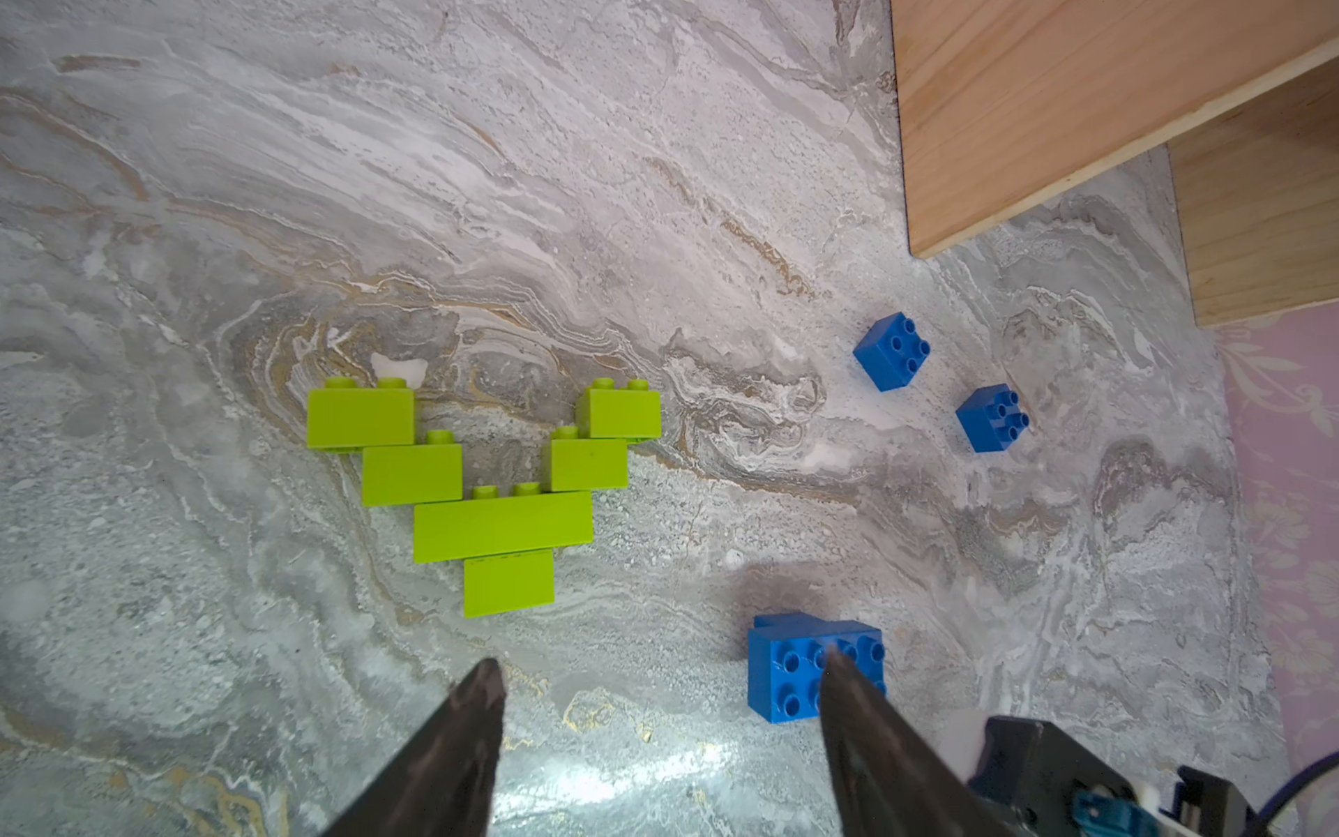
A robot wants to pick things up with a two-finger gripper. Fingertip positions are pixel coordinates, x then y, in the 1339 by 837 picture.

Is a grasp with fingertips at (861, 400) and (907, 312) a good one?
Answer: Yes

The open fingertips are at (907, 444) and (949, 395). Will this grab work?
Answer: No

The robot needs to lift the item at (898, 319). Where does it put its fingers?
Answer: [[879, 420], [888, 292]]

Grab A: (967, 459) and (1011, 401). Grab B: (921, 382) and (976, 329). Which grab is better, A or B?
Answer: A

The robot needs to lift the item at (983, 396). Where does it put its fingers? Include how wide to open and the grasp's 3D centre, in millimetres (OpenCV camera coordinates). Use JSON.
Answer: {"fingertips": [[953, 384], [999, 470]], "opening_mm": 65, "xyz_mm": [212, 11, 319]}

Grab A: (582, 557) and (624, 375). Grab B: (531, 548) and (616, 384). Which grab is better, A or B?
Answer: A

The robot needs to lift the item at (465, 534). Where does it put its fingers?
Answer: [[482, 423], [529, 617]]

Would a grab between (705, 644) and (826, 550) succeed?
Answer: No

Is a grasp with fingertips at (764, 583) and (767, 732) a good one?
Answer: Yes

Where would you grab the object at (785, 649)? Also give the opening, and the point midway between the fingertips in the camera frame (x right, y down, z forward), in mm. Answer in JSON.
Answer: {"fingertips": [[724, 693], [845, 599]], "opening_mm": 81, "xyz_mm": [62, 109, 235]}

